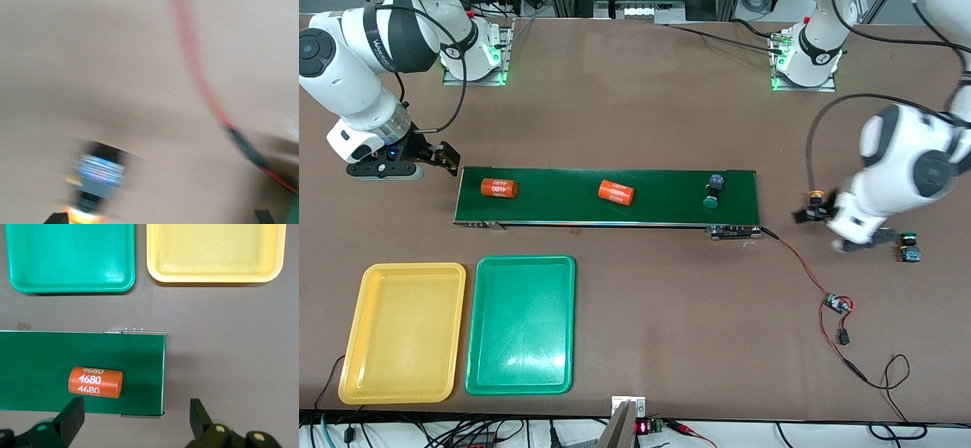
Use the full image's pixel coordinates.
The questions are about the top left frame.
farther from camera: the yellow button at (86, 221) than the surface at (148, 1)? Answer: yes
what is distance of the surface at (264, 181) to the camera
Roughly is fine. Answer: about 0.32 metres
distance from the yellow button at (86, 221) to the surface at (148, 1)? Roughly is fine. Answer: about 0.21 metres
Straight-line distance, the surface at (32, 209) to the surface at (196, 211)? Roughly is fine. Answer: about 0.17 metres
From this vantage point, how far off is the surface at (110, 141)? Roughly is fine. Answer: about 0.31 metres
What's the depth of the surface at (32, 209) in this frame? Roughly is fine. Answer: about 0.34 metres
Could you work out the distance between the surface at (110, 141) and the surface at (147, 143)? Roughly is fine. Answer: about 0.04 metres
Is it the surface at (2, 25) or the surface at (196, 211) that's closer to the camera? Answer: the surface at (2, 25)
